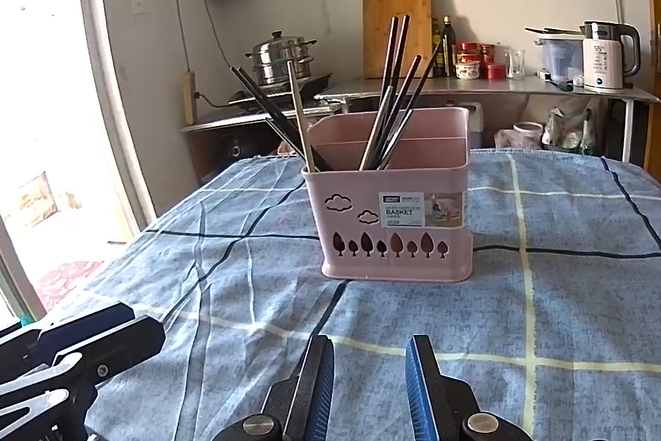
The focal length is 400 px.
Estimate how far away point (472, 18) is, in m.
1.445
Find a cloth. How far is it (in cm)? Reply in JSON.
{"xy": [593, 321], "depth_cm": 27.8}
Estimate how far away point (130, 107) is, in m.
1.281
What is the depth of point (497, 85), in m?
1.277
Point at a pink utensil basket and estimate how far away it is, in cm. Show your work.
Location: (392, 224)
Opposite edges: (310, 198), (466, 194)
Apparent size = sqrt((466 - 310)^2 + (198 - 194)^2) = 156 px
Physical size ≈ 13.9 cm
Depth = focal length * physical size / apparent size = 400 * 13.9 / 156 = 35.6 cm
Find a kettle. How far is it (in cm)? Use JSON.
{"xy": [603, 37], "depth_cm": 97.3}
